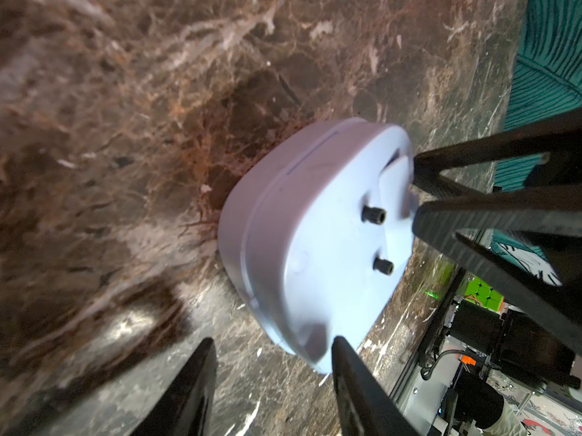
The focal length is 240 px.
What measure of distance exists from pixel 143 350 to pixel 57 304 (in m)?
0.034

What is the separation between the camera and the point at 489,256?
3.71 inches

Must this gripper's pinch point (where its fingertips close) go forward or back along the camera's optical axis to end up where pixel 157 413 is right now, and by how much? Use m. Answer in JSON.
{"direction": "back", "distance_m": 0.036}

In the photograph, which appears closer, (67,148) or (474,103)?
(67,148)

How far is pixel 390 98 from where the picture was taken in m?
0.166

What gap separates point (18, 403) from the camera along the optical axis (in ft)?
0.212

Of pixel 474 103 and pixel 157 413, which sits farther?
pixel 474 103

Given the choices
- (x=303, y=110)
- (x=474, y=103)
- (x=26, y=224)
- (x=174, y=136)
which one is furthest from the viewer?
(x=474, y=103)

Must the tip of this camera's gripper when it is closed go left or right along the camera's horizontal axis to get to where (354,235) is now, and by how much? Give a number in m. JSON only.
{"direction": "right", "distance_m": 0.031}

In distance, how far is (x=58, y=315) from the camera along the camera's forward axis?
6.6 cm

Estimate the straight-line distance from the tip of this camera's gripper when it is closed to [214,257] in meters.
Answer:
0.041

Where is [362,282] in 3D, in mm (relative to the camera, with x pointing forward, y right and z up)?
(105, 29, -25)

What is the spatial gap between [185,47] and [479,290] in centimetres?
57.1

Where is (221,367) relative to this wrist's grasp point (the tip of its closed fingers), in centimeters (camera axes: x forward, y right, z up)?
(2.1, -2.6, -2.0)

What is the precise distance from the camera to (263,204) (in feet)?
0.269

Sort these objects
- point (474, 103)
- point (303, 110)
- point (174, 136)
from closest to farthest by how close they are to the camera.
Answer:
point (174, 136)
point (303, 110)
point (474, 103)

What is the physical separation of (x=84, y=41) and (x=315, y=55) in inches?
3.46

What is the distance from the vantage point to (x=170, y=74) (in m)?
0.072

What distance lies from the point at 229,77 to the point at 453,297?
49.0cm

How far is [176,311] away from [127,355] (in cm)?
2.0

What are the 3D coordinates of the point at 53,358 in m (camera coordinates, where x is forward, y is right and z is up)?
(0.068, -0.071, -0.039)

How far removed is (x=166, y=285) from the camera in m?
0.087

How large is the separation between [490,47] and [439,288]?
12.07 inches

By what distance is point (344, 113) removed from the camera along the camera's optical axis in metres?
0.136

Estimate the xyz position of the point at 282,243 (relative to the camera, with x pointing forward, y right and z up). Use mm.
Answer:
(73, -3, -7)

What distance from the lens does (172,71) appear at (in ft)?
0.238

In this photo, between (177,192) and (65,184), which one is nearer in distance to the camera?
(65,184)
